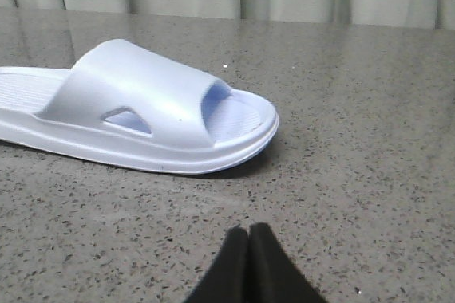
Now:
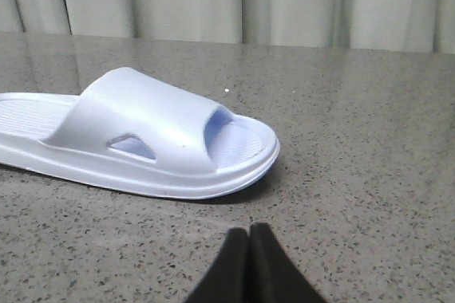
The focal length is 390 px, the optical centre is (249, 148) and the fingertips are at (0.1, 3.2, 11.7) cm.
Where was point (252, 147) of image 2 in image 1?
[251, 121]
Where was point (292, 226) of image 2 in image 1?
[291, 200]
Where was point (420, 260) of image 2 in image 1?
[421, 233]
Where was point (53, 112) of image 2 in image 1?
[46, 86]
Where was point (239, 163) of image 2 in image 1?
[237, 138]
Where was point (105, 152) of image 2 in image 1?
[100, 126]
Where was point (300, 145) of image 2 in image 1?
[300, 120]
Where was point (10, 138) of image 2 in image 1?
[3, 112]
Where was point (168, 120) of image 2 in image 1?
[164, 93]
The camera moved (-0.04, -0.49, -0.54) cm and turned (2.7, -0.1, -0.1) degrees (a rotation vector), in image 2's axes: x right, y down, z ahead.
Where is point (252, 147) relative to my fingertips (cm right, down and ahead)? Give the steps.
In image 1: (251, 121)
Lens distortion: small
Corrected for the turn = (251, 121) rotated by (-2.7, 0.1, 0.1) degrees = (252, 139)
Disparity in y = 139 - 147 = -8 px, too small to triangulate
Estimated depth ≈ 26.3 cm
Right of the camera = (x - centre x) × depth / focal length = (252 - 249) × 26.3 / 390 = 0.2 cm
Down from the camera = (y - centre y) × depth / focal length = (147 - 148) × 26.3 / 390 = -0.1 cm
Offset = (right, down, depth) - fingertips = (0.2, -0.1, 26.3) - (0.1, 3.2, 11.7) = (0.1, -3.3, 14.6) cm
Would closing now pinch that exact spot? no
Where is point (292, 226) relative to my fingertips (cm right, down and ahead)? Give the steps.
In image 1: (291, 200)
Lens distortion: small
Corrected for the turn = (291, 200) rotated by (-2.7, 0.1, 0.1) degrees = (292, 219)
Disparity in y = 219 - 226 = -7 px, too small to triangulate
Estimated depth ≈ 23.1 cm
Right of the camera = (x - centre x) × depth / focal length = (292 - 249) × 23.1 / 390 = 2.5 cm
Down from the camera = (y - centre y) × depth / focal length = (226 - 148) × 23.1 / 390 = 4.6 cm
Offset = (right, down, depth) - fingertips = (2.5, 4.6, 23.1) - (0.1, 3.2, 11.7) = (2.4, 1.4, 11.4) cm
Would closing now pinch that exact spot? no
